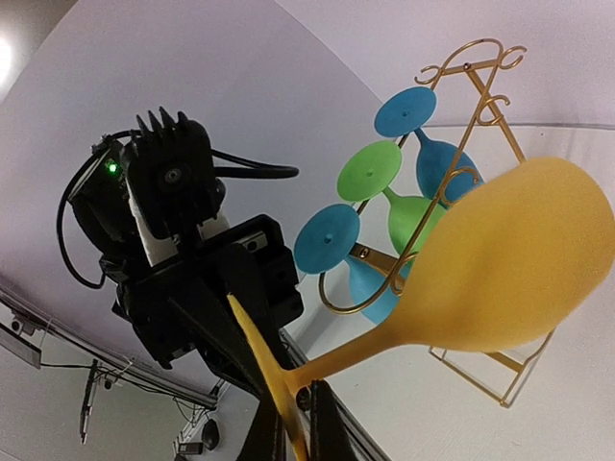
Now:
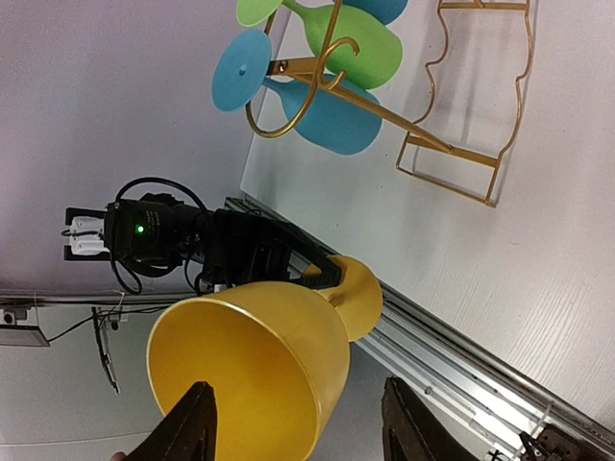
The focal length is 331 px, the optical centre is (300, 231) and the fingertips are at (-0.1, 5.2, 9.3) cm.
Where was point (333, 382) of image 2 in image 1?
out of view
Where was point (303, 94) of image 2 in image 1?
[373, 279]
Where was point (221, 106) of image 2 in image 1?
[300, 265]
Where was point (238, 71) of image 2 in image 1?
[324, 238]
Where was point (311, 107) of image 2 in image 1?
[379, 299]
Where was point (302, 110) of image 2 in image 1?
[369, 301]
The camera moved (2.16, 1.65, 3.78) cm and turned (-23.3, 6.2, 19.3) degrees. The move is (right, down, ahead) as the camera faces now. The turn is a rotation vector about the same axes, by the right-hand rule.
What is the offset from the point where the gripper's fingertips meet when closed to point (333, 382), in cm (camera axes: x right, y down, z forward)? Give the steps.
Same point in image 1: out of view, so can't triangulate
Depth by eye: about 13.6 cm
Right of the camera: about 1.5 cm
Down from the camera: about 6.7 cm
Offset = (right, down, depth) - fingertips = (1.5, 6.7, 13.6) - (-0.1, 5.2, 9.3) = (1.6, 1.5, 4.3) cm
Between the fingers? no
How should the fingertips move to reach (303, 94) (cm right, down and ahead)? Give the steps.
Same point in image 1: (373, 279)
Lens distortion: too large to triangulate
Depth by eye: about 28.4 cm
Right of the camera: about 0.2 cm
Down from the camera: about -12.4 cm
Offset = (right, down, depth) - fingertips = (0.2, -12.4, 28.4) - (-0.1, 5.2, 9.3) = (0.3, -17.6, 19.1) cm
Between the fingers? no
